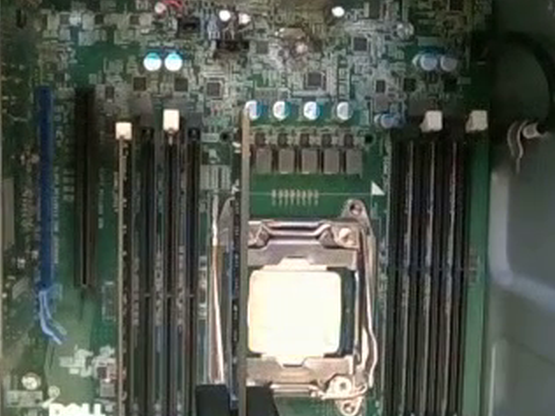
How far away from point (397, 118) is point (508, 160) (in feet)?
0.17

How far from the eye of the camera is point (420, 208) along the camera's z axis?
1.080 feet

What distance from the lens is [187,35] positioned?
12.20 inches

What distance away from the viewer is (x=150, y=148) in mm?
304

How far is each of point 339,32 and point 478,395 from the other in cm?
18.3

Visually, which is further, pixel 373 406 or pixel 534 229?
pixel 373 406

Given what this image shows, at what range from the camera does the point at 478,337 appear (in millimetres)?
341

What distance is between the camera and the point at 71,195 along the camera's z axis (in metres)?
0.31

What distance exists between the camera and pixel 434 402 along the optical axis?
33.8 centimetres

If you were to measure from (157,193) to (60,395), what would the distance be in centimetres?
10.5

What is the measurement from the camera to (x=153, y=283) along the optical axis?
0.31 m

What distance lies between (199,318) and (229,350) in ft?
0.07

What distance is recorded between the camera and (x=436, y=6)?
0.33m

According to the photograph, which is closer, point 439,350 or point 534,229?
point 534,229

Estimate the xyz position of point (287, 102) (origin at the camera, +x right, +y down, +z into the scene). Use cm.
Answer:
(0.4, -4.7, 31.2)

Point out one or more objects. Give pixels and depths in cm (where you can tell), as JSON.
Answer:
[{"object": "ram", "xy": [246, 239]}, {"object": "processor socket", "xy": [299, 309], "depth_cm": 32.0}]

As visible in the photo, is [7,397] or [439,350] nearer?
[7,397]

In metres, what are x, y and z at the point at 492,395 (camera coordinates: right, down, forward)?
(0.098, 0.087, 0.336)
